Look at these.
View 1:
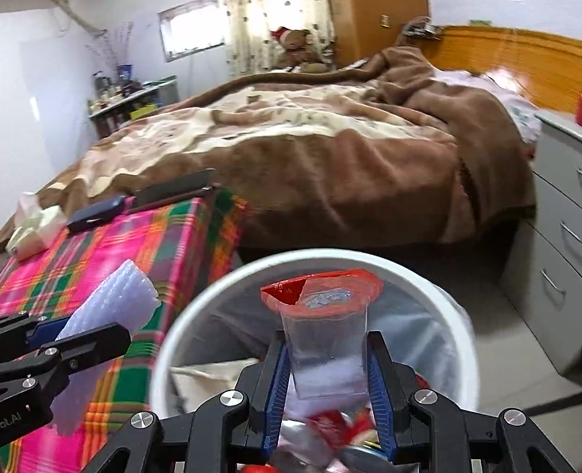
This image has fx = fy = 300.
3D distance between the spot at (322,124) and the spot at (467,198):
39.2 centimeters.
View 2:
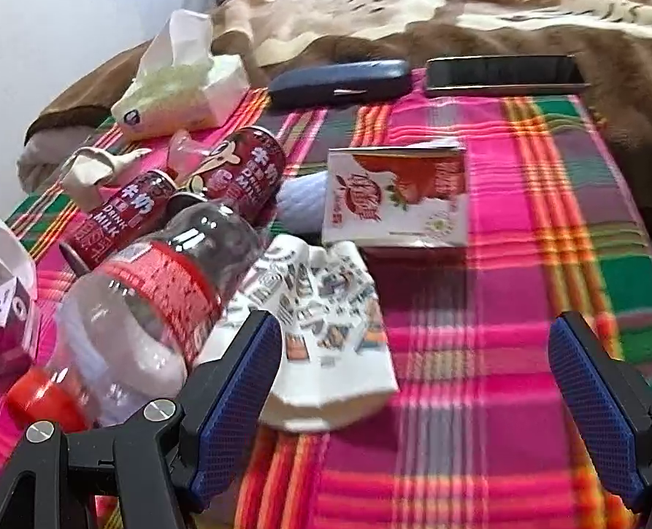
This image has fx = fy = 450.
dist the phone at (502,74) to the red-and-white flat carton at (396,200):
24.9 centimeters.
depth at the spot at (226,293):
18.3 centimeters.
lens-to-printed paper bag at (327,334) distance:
19.3 centimeters.
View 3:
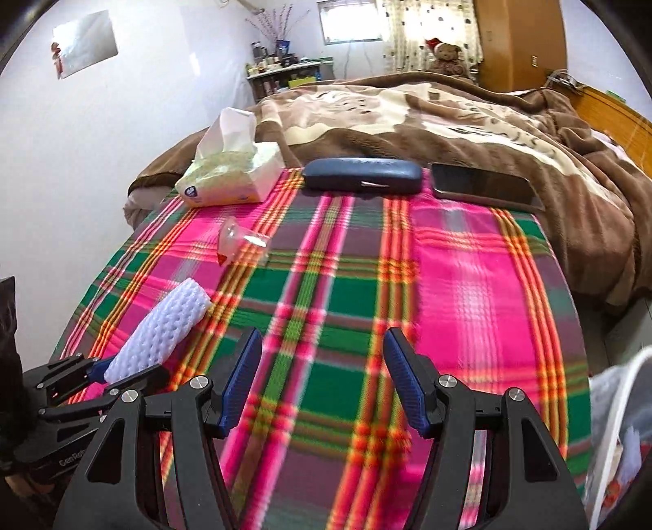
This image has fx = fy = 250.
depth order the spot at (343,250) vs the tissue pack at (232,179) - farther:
The tissue pack at (232,179).
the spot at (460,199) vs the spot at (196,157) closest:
The spot at (460,199).
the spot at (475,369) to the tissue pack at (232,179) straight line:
30.8 centimeters.
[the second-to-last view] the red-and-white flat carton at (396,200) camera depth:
21.2 centimeters.
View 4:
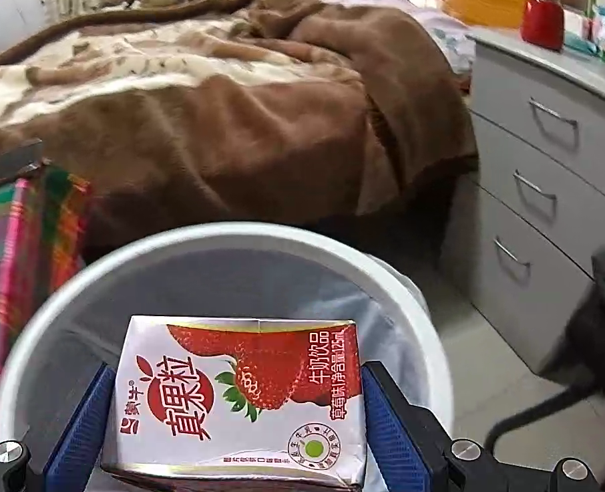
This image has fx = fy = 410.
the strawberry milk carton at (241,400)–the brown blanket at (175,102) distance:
61.5 centimeters.
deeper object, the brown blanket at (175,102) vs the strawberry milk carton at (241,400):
The brown blanket.
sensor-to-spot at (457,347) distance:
79.5 centimeters.
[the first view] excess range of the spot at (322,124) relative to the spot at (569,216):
27.7 centimeters.
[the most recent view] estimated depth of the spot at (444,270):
93.8 centimeters.
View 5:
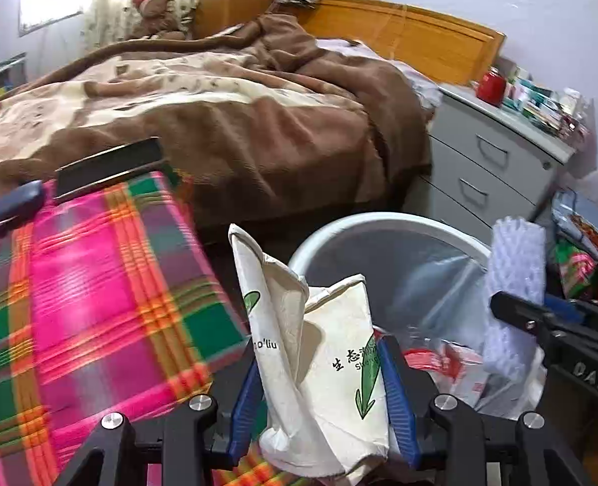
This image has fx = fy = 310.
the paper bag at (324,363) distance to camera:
10.7 centimeters.
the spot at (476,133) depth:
65.7 centimeters.
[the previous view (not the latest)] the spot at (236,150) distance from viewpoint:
62.0 centimeters.
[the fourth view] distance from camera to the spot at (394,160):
69.1 centimeters.
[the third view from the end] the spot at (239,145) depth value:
28.4 centimeters.
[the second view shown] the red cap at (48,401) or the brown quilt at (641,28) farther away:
The brown quilt.
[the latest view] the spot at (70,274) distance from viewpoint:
21.3 centimeters.
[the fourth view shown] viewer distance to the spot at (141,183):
57.0 centimeters.
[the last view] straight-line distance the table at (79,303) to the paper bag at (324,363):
20.4 centimeters.
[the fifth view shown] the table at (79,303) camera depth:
19.5 centimeters.
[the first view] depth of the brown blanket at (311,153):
64.8 centimeters.
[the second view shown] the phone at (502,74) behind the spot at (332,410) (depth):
19.5 centimeters.
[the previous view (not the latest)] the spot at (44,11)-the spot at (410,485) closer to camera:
The spot at (410,485).
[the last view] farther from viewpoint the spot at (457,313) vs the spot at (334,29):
The spot at (334,29).
